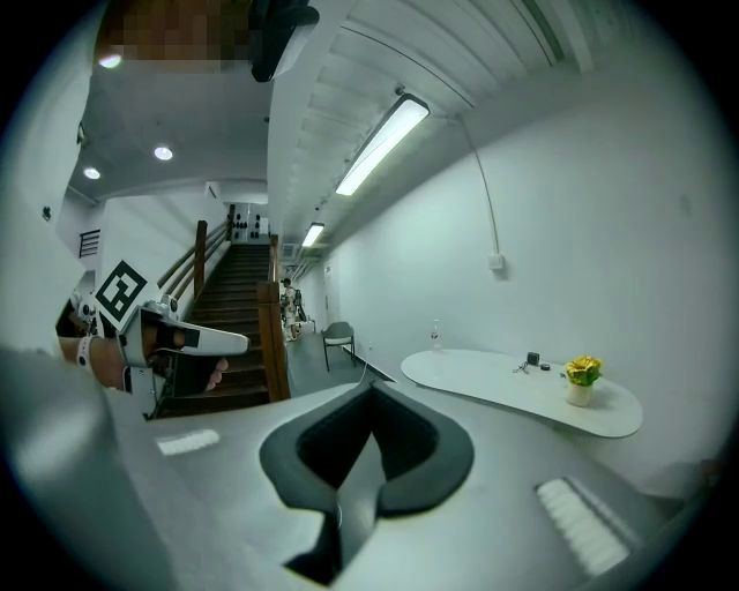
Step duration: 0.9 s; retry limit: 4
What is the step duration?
The step duration is 0.9 s.
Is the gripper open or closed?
I can't tell for sure whether the gripper is open or closed.
How far into the scene is pixel (303, 194), counting from the camera? Give it in meters.
Pixel (303, 194) sits 2.22 metres from the camera.
Check if pixel (262, 294) is closer to camera than the spot at (485, 374). True or false?
False
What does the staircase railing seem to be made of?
The staircase railing seems to be made of wood.
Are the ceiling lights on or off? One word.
On
What's the distance from my viewpoint to pixel (312, 366)? Give it in meters.
Measured from the camera, pixel (312, 366) is 2.78 metres away.
